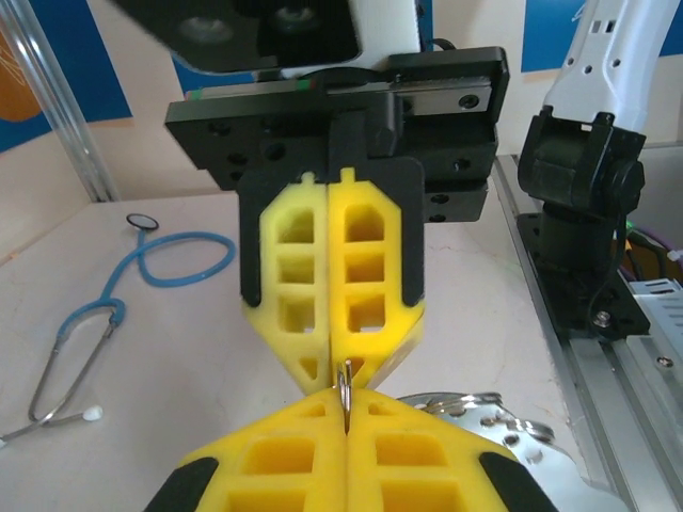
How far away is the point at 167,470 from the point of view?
0.965 ft

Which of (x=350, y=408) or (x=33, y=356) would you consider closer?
(x=350, y=408)

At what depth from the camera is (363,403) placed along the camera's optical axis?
0.08 meters

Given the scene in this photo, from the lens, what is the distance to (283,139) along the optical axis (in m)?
0.12

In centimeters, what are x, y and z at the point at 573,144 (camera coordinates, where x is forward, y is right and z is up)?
(32.5, 18.1, 8.7)

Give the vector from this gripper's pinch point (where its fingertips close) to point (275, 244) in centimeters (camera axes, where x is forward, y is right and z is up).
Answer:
(1.9, -1.9, 3.8)

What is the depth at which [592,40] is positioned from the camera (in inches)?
12.11

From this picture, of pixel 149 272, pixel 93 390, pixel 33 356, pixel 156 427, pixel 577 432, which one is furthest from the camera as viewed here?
pixel 149 272

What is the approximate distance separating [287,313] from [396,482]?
62mm

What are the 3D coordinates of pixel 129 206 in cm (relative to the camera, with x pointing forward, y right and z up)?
(72.8, -37.1, 8.5)

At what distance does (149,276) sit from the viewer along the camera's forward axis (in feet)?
1.68

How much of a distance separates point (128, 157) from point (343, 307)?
0.82 meters

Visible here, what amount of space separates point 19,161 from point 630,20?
82.3 cm

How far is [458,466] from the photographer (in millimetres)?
62

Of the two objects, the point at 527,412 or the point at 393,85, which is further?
the point at 527,412

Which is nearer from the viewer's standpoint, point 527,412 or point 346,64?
point 346,64

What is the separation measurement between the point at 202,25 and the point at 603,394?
13.17 inches

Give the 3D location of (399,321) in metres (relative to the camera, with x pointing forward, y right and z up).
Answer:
(0.106, 0.014, -0.017)

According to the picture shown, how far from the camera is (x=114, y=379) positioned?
37.7cm

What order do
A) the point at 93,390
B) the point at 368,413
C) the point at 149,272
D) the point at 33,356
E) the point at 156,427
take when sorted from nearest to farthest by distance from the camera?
the point at 368,413 → the point at 156,427 → the point at 93,390 → the point at 33,356 → the point at 149,272

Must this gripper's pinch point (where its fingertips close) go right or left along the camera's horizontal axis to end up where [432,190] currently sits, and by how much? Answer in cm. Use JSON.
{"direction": "right", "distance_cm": 3.1}

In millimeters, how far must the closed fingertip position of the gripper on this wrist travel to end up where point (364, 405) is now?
14

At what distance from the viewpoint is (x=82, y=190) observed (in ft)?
2.62

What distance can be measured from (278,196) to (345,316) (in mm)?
37

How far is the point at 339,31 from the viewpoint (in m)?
0.10

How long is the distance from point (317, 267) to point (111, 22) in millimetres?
762

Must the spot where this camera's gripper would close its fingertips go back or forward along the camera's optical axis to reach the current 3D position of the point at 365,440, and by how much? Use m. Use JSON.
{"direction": "back", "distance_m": 0.024}
